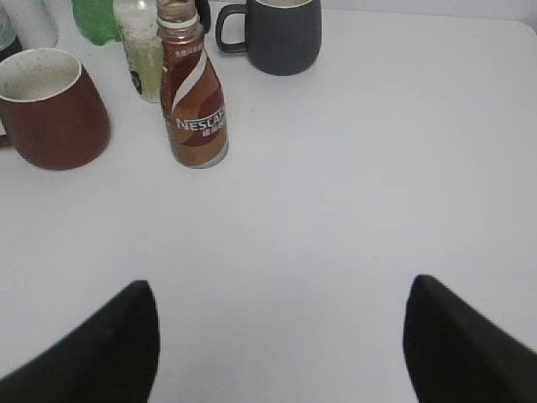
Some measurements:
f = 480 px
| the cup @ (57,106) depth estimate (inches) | 15.7 |
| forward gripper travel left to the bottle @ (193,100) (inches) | 12.0 |
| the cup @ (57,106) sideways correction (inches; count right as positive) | -7.2 |
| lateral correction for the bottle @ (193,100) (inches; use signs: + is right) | -2.8 |
